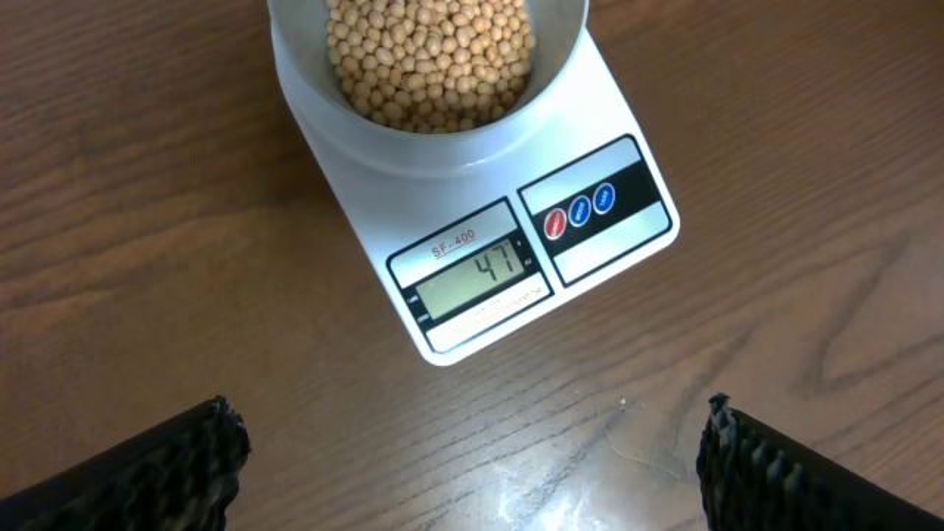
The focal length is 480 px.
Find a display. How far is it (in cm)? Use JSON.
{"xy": [490, 267], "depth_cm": 23.8}
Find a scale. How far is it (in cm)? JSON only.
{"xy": [493, 238], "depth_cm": 23.7}
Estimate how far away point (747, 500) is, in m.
0.083
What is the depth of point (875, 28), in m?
0.284
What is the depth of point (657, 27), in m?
0.272
